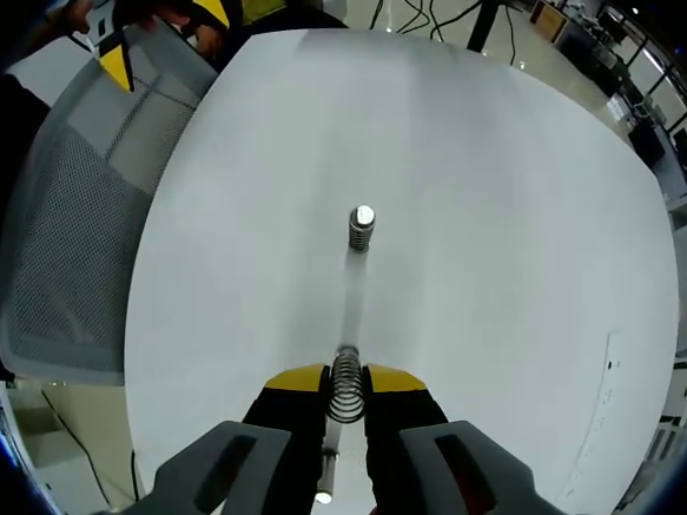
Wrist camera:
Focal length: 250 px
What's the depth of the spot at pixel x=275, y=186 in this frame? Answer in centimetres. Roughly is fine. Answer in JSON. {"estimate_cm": 21}
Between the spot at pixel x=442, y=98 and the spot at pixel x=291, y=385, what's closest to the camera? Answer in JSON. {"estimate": "spot at pixel x=291, y=385"}
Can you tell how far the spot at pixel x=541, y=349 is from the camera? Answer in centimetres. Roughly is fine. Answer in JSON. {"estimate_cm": 17}
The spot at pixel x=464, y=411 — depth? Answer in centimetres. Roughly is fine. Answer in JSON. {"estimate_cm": 16}
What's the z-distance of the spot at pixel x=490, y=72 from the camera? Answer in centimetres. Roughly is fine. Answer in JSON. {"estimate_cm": 26}
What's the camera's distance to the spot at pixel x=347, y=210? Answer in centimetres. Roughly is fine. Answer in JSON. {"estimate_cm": 20}
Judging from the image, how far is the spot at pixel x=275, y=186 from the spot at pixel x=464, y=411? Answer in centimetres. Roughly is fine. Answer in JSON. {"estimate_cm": 26}
